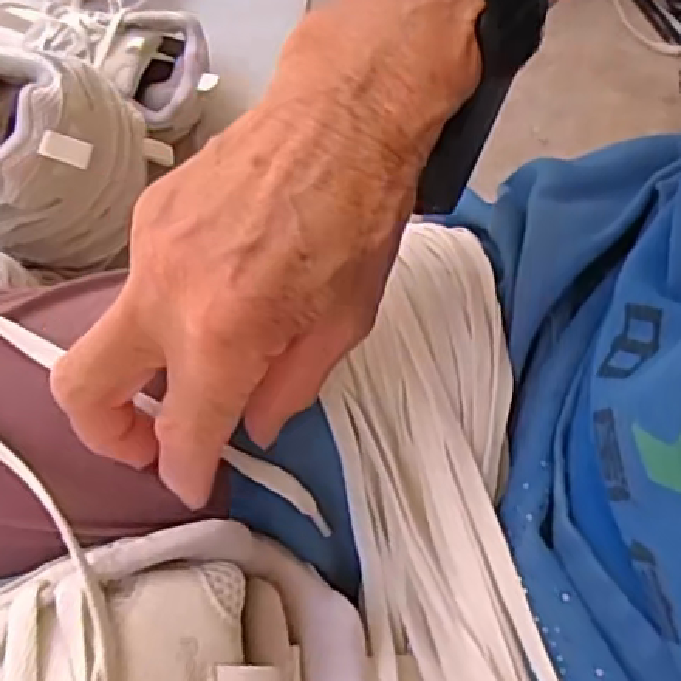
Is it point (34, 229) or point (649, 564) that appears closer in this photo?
point (649, 564)

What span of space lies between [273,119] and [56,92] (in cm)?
33.5

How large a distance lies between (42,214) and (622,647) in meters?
0.442

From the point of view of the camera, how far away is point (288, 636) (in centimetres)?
31.9

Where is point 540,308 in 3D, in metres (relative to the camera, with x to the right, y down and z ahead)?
(0.078, -0.013, 0.329)

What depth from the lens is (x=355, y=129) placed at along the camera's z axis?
241mm

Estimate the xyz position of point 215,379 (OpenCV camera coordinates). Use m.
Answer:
(-0.033, 0.010, 0.239)

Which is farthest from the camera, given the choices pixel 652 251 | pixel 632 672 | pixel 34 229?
pixel 34 229

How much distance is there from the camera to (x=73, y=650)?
257 mm

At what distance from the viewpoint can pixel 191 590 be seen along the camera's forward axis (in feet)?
0.903

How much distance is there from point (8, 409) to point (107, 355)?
60 mm

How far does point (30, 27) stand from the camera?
31.46 inches

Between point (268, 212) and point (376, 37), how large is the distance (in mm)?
60

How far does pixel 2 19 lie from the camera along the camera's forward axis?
2.638ft

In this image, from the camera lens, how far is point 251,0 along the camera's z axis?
3.127ft

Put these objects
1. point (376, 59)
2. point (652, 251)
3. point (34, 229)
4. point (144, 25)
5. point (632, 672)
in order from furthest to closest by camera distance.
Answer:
point (144, 25) > point (34, 229) > point (652, 251) > point (632, 672) > point (376, 59)

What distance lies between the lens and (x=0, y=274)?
1.726ft

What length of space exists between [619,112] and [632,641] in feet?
2.296

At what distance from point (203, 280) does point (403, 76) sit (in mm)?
80

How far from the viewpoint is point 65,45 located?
76.1 centimetres

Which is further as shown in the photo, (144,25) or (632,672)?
(144,25)

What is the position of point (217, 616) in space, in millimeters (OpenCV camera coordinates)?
(-37, 85, 276)
